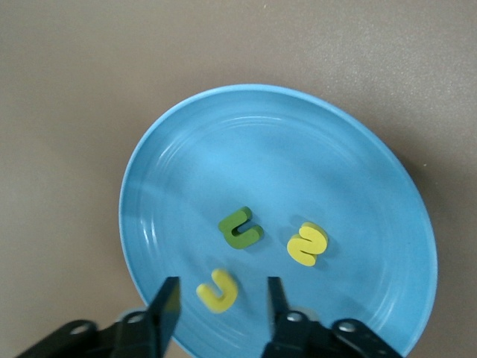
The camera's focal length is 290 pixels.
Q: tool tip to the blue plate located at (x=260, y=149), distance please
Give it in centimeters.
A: 8.6 centimeters
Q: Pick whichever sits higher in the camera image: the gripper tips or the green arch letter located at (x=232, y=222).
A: the green arch letter located at (x=232, y=222)
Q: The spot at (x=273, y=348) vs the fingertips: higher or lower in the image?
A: lower
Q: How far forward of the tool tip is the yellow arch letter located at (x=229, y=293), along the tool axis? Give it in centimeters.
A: 3.8 centimeters
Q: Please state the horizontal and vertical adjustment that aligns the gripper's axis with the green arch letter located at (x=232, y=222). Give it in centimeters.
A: 0.5 centimeters to the right / 3.4 centimeters up
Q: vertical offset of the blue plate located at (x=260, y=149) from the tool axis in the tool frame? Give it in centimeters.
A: 8.1 centimeters up
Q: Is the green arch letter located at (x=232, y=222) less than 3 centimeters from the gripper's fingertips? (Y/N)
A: N
